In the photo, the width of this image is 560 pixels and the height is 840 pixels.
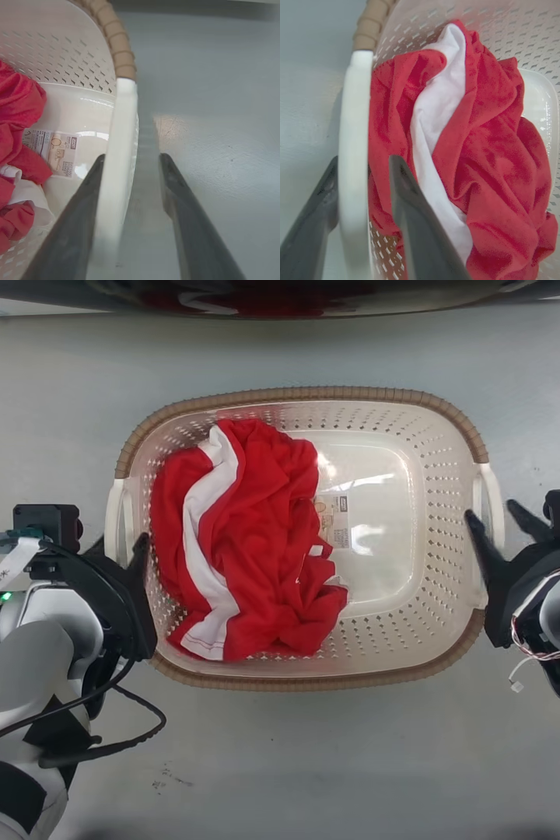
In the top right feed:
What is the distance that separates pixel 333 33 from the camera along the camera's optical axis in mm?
205

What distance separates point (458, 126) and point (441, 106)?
16mm

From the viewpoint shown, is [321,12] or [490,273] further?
[321,12]

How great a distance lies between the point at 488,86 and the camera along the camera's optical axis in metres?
0.167

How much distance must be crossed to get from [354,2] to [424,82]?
5.51 inches

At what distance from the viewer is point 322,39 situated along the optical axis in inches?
7.92

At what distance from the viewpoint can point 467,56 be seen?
159mm

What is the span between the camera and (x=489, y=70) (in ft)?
0.560

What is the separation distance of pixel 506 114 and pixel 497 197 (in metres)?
0.061

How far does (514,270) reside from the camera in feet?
0.456

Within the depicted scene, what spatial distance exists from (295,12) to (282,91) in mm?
76

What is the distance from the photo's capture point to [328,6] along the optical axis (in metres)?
0.207

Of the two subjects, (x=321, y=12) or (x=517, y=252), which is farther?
(x=321, y=12)

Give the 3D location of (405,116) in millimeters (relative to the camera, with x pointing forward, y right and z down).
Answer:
(139, -9, -14)

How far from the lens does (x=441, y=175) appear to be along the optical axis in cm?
13.8

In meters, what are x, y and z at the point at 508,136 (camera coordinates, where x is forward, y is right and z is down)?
(0.162, 0.055, -0.002)

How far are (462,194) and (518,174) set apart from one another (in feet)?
0.136

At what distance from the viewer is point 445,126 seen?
5.61 inches

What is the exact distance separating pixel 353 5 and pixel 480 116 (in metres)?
0.165

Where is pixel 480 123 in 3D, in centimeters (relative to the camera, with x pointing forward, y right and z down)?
(15.5, 3.7, -1.0)
